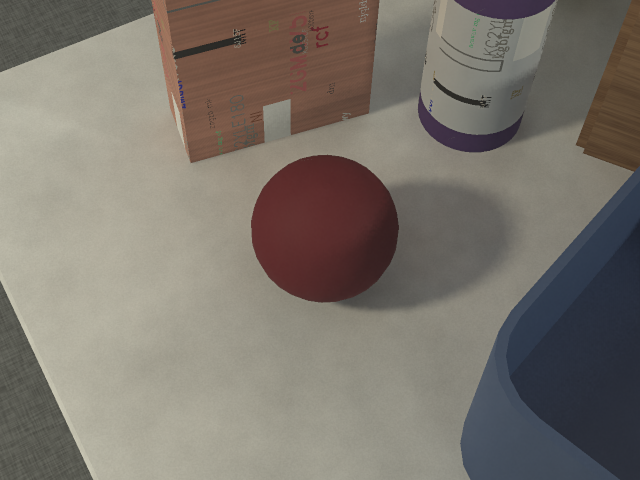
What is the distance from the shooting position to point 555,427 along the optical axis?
42.9cm

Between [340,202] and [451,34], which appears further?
[451,34]

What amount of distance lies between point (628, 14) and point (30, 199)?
0.297m

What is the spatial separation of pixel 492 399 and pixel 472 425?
0.042 meters

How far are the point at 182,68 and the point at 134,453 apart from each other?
171 mm

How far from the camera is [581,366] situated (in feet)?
1.461

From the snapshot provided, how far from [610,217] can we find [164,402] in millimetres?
206

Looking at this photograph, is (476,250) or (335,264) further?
(476,250)

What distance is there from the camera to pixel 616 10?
1.866ft

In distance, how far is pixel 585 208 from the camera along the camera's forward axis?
49.5 centimetres

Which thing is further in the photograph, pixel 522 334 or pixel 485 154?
pixel 485 154

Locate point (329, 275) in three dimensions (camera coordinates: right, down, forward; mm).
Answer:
(4, 15, 419)

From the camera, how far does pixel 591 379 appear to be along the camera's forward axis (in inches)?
17.40

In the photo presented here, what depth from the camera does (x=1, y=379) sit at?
1.262 m

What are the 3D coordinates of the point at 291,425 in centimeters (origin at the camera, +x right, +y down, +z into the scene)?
(-1.2, 8.1, 43.1)

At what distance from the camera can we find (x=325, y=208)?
1.356ft

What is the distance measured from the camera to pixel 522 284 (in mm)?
471
